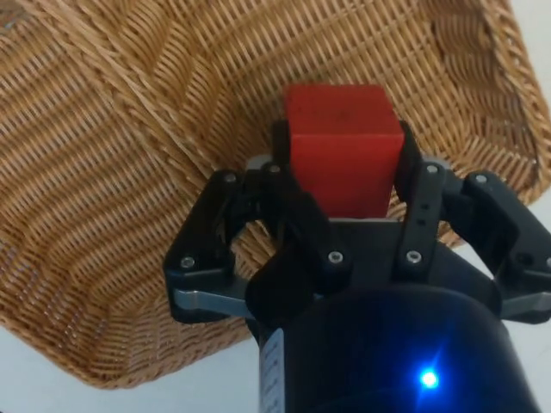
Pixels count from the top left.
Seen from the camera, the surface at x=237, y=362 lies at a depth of 521 mm.
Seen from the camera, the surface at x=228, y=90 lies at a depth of 336 mm.
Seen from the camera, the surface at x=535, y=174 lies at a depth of 340 mm.
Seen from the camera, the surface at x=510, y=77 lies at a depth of 293 mm.
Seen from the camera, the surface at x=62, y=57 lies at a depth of 323 mm.
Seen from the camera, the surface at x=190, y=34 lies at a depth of 315 mm.
